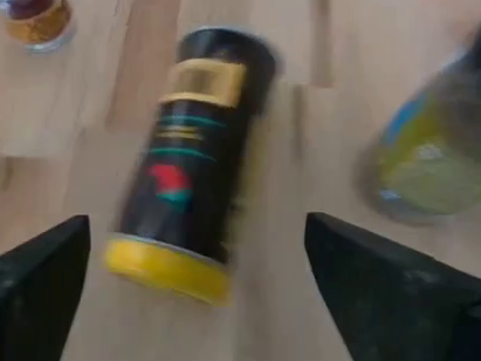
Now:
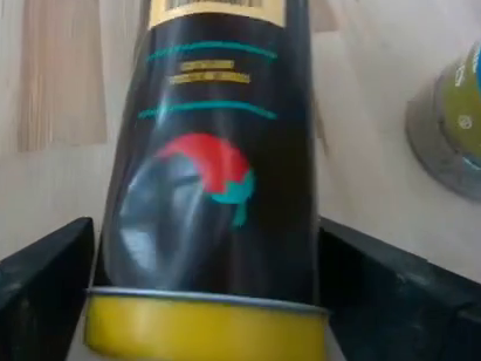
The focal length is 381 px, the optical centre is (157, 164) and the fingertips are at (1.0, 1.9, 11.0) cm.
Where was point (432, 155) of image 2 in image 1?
[366, 186]
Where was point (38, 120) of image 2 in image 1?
[120, 109]
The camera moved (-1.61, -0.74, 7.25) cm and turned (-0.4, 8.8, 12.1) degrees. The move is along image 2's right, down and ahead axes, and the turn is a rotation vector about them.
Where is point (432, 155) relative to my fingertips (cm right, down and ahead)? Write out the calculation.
Same point in image 1: (366, 186)
Lens distortion: small
Without the rotation = (366, 186) rotated by (0.4, -8.8, -12.1) degrees = (295, 147)
Shift in x = 295 − 432 = -137 px
Pixels from centre = 295 − 157 = 138 px
Depth = (focal length × move right − pixels from centre × move ahead) / shift = (381 × (-1.61) − 138 × 7.25) / (-137) = (-613.41 − 1000.5) / (-137) = -1613.91 / (-137) = 11.8 cm
Right of the camera = (x − centre x) × depth / focal length = (432 − 157) × 11.8 / 381 = 8.5 cm
Down from the camera = (y − centre y) × depth / focal length = (155 − 164) × 11.8 / 381 = -0.3 cm
Offset = (right, down, depth) − fingertips = (8.5, -0.3, 11.8) − (1.0, 1.9, 11.0) = (7.5, -2.2, 0.8) cm
Between the fingers? no
